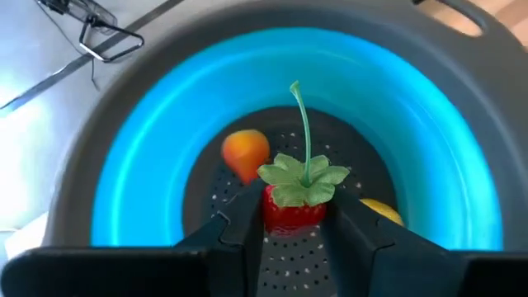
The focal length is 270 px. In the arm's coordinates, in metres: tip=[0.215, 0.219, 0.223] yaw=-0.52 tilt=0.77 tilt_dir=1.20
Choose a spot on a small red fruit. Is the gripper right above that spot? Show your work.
Small red fruit: at (286, 219)
Going straight down, the gripper lands at: (290, 196)
Error right in the picture ≈ -0.001 m
Error up in the picture ≈ -0.012 m
Picture right, in the arm's axes = (cos(yaw), sin(yaw)) = (cos(-0.52), sin(-0.52)) = (0.868, -0.497)
Picture up, in the arm's axes = (-sin(yaw), cos(yaw)) = (0.497, 0.868)
Move = error right × picture right + error up × picture up = -0.001 × (0.868, -0.497) + (-0.012) × (0.497, 0.868) = (-0.007, -0.010) m
New position = tip + move = (0.215, 0.219) + (-0.007, -0.010) = (0.208, 0.209) m
Distance to move = √((-0.007)² + (-0.010)²) = 0.012 m
Lined up (within 0.02 m)? 0.012 < 0.02, so yes
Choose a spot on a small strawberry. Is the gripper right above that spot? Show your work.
Small strawberry: at (298, 193)
Going straight down, the gripper lands at: (290, 196)
Error right in the picture ≈ 0.003 m
Error up in the picture ≈ -0.004 m
Picture right, in the arm's axes = (cos(yaw), sin(yaw)) = (cos(-0.52), sin(-0.52)) = (0.868, -0.497)
Picture up, in the arm's axes = (-sin(yaw), cos(yaw)) = (0.497, 0.868)
Move = error right × picture right + error up × picture up = 0.003 × (0.868, -0.497) + (-0.004) × (0.497, 0.868) = (0.001, -0.005) m
New position = tip + move = (0.215, 0.219) + (0.001, -0.005) = (0.216, 0.214) m
Distance to move = √(0.001² + (-0.005)²) = 0.005 m
Lined up (within 0.02 m)? 0.005 < 0.02, so yes
